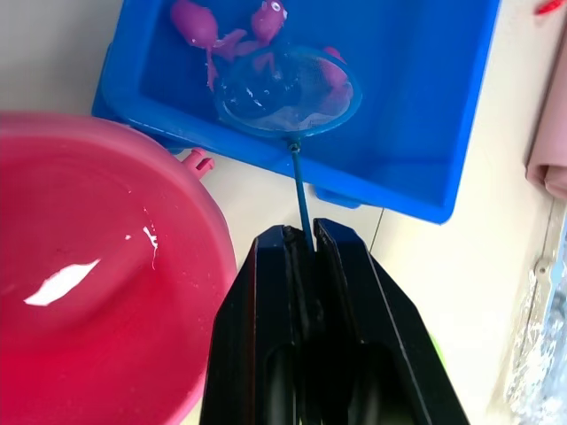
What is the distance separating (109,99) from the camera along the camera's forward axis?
11.7 cm

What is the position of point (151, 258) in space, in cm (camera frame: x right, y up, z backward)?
(-7.0, -2.5, -18.2)

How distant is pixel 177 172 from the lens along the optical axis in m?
0.124

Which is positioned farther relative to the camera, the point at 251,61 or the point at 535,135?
the point at 535,135

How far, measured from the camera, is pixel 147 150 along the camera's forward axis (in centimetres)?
11.5

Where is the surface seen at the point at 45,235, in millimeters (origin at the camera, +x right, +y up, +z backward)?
(-111, -12, -160)

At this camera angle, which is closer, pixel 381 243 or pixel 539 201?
pixel 381 243

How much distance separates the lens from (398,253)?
310 millimetres

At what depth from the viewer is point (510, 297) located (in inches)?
16.71

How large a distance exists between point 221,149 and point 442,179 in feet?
0.457

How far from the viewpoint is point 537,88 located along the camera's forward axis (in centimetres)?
41.5

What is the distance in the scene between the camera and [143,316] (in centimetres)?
17.2

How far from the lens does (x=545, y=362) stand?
449 millimetres

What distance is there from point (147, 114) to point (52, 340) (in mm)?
119

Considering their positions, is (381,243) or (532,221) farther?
(532,221)

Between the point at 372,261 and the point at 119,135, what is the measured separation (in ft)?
0.285

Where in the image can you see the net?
(289, 91)

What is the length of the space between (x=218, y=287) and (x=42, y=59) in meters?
0.137
